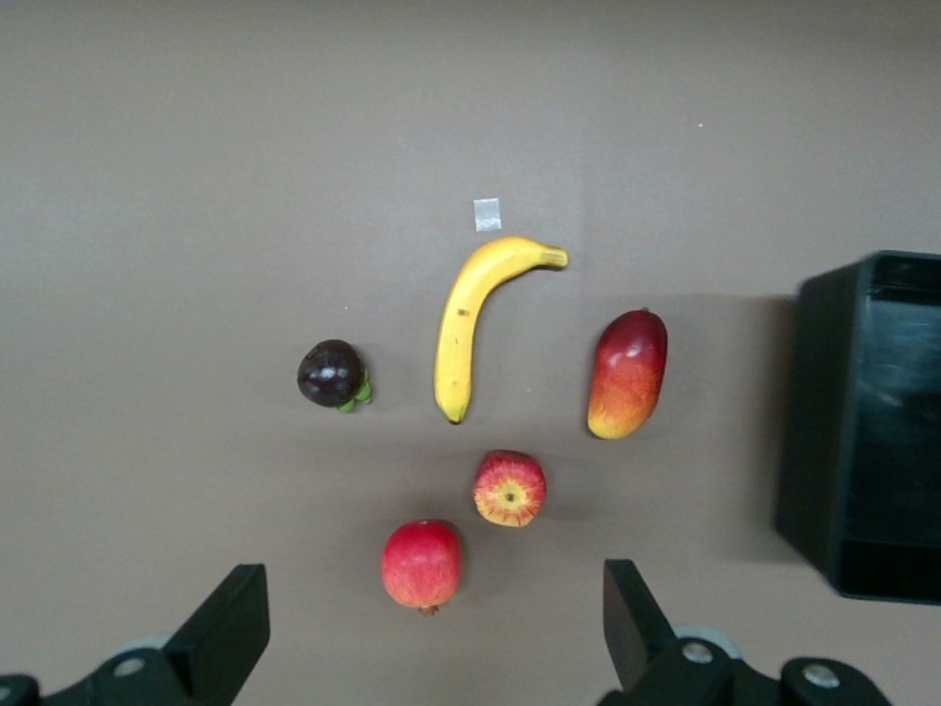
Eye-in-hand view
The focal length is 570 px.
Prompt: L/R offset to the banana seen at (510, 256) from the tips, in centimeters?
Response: Looks like 4.2 cm to the right.

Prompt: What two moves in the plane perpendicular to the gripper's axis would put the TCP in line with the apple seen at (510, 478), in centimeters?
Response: Go 4.1 cm to the right and 7.3 cm down.

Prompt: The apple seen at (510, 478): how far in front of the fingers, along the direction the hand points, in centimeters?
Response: Roughly 33.4 cm ahead of the tips.

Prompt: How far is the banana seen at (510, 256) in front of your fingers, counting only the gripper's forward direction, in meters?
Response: The banana seen at (510, 256): 0.364 m.

